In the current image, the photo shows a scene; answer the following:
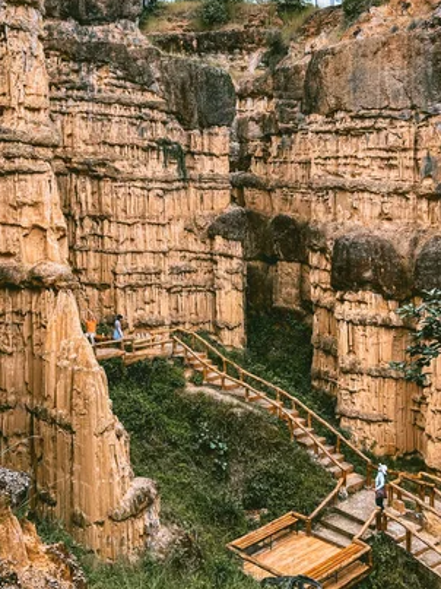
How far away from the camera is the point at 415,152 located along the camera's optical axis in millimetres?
18997

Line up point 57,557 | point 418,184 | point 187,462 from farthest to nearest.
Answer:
point 418,184
point 187,462
point 57,557

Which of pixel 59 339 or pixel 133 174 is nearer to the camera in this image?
pixel 59 339

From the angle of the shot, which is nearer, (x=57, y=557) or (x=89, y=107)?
(x=57, y=557)

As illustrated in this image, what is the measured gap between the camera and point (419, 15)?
19308 mm

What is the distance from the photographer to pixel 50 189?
1336cm

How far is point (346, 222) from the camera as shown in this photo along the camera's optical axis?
20.4 m

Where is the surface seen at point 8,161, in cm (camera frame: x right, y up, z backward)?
(-411, 257, -1295)

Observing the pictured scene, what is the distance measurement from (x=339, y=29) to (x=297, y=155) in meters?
4.52

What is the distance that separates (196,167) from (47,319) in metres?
10.6

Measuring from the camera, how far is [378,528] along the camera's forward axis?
1494 cm

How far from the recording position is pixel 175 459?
1592 centimetres

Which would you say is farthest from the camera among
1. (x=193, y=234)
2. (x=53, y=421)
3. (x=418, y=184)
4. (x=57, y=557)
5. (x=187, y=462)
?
(x=193, y=234)

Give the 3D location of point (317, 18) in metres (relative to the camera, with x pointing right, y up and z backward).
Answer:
(3.74, 10.61, -25.55)

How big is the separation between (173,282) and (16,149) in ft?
31.8

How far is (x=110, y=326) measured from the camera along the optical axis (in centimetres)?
1980

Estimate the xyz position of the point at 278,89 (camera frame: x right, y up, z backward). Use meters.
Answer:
(2.14, 7.58, -24.81)

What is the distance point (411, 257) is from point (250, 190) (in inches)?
348

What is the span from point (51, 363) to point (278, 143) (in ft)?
48.2

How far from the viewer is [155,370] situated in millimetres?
18348

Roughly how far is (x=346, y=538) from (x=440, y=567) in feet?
6.38

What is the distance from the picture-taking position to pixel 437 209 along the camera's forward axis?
18517mm

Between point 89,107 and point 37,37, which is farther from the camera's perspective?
point 89,107
